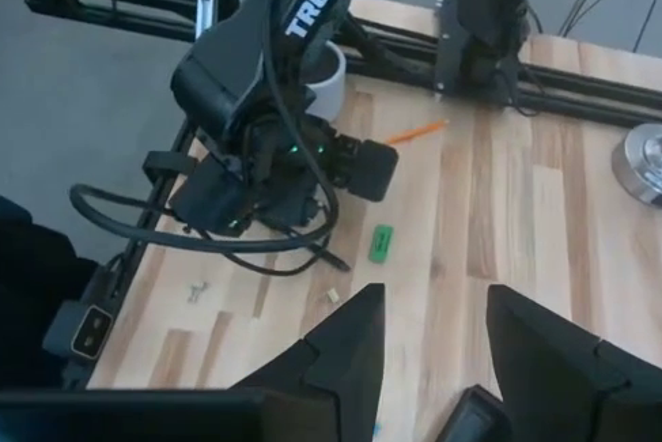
**Question:** Fingertips: closer than 0.8 m to the green eraser? Format: JSON
**Answer:** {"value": true}

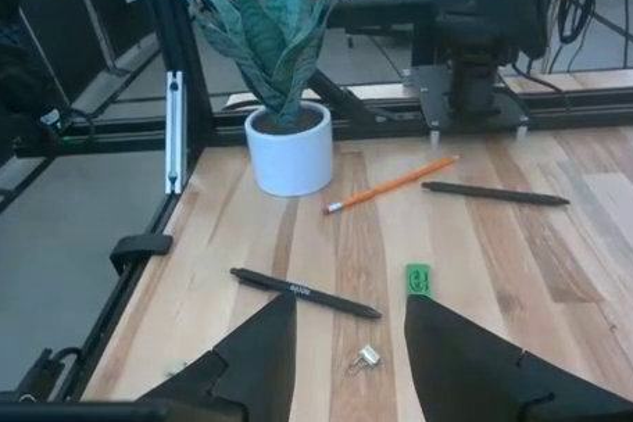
**Question:** Fingertips: closer than 0.6 m to the green eraser? Format: JSON
**Answer:** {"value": true}

